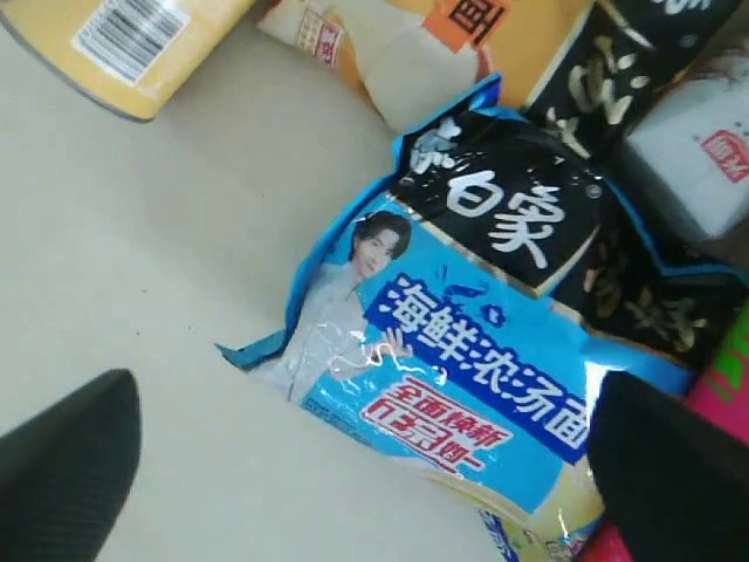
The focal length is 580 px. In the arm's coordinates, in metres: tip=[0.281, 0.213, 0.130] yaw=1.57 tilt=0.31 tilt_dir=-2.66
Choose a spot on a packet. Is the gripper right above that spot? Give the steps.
Packet: at (468, 340)
Spot straight below the gripper: (398, 332)
Error right in the picture: about 0.023 m
Error up in the picture: about -0.001 m
Picture right, in the arm's axes = (cos(yaw), sin(yaw)) = (cos(1.57), sin(1.57)) = (0.001, 1.000)
Picture up, in the arm's axes = (-sin(yaw), cos(yaw)) = (-1.000, 0.001)
Move = error right * picture right + error up * picture up = 0.023 * (0.001, 1.000) + (-0.001) * (-1.000, 0.001) = (0.001, 0.023) m
New position = tip + move = (0.281, 0.213) + (0.001, 0.023) = (0.282, 0.236) m
Distance to move = sqrt(0.001^2 + 0.023^2) = 0.023 m
Lined up (within 0.02 m)? 0.023 >= 0.02, so no
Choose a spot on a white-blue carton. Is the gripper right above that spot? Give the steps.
White-blue carton: at (691, 141)
Spot straight below the gripper: (398, 332)
Error right in the picture: about 0.094 m
Error up in the picture: about 0.065 m
Picture right, in the arm's axes = (cos(yaw), sin(yaw)) = (cos(1.57), sin(1.57)) = (0.001, 1.000)
Picture up, in the arm's axes = (-sin(yaw), cos(yaw)) = (-1.000, 0.001)
Move = error right * picture right + error up * picture up = 0.094 * (0.001, 1.000) + 0.065 * (-1.000, 0.001) = (-0.065, 0.094) m
New position = tip + move = (0.281, 0.213) + (-0.065, 0.094) = (0.216, 0.307) m
Distance to move = sqrt((-0.065)^2 + 0.094^2) = 0.114 m
Lined up (within 0.02 m)? 0.114 >= 0.02, so no
